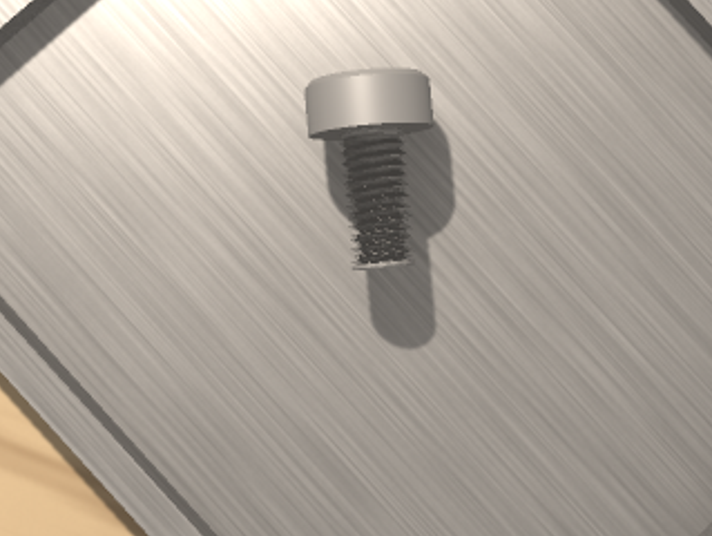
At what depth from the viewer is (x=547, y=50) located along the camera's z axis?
0.214m

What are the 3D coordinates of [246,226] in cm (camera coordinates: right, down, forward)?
(-2.1, -0.8, 21.5)

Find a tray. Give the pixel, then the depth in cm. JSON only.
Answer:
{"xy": [563, 215], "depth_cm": 21.5}

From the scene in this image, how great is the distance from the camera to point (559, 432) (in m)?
0.215

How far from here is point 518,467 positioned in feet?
0.705

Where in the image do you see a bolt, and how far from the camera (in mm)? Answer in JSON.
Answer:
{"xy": [373, 148], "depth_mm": 198}

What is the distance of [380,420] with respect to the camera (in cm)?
21.5

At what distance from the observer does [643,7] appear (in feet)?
0.703

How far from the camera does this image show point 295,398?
215 millimetres

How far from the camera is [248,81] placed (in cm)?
21.5

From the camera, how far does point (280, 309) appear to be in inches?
8.46
